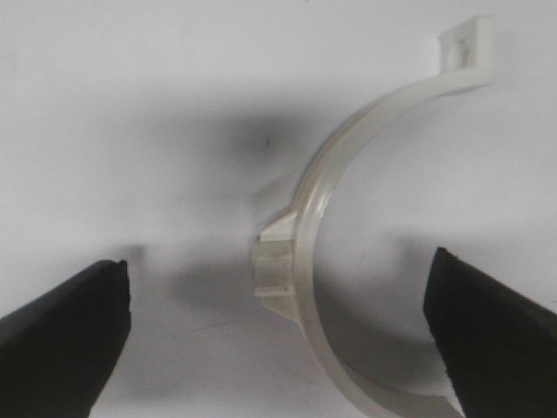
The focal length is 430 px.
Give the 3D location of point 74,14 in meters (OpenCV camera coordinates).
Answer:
(-0.063, -0.054, 0.131)

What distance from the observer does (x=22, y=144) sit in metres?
0.132

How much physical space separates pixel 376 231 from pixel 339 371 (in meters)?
0.048

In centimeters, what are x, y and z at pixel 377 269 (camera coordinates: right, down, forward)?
(3.5, 2.8, 15.3)

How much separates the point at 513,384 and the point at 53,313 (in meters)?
0.080

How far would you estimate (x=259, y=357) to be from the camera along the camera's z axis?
148 millimetres

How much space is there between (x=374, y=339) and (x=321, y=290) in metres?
0.027

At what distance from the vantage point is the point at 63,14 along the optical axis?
131 millimetres

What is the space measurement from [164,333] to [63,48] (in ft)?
0.315

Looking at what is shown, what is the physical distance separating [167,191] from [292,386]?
8.1 centimetres

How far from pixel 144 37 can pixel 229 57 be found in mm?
27

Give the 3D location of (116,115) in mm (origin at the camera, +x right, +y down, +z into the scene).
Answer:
(-52, -24, 136)

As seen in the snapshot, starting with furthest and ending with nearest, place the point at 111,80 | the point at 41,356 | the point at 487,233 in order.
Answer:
the point at 487,233 > the point at 111,80 > the point at 41,356

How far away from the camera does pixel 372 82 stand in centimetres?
14.7

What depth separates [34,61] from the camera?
0.131 m

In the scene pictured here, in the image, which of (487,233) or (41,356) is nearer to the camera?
(41,356)

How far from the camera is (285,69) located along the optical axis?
0.142 meters

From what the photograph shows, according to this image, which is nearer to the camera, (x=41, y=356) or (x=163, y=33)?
(x=41, y=356)

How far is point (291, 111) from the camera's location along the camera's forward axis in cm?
14.4

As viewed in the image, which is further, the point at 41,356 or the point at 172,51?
the point at 172,51

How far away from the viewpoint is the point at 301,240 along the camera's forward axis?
0.132m

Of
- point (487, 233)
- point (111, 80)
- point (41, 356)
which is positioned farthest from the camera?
point (487, 233)

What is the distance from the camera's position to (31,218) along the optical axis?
0.442 feet
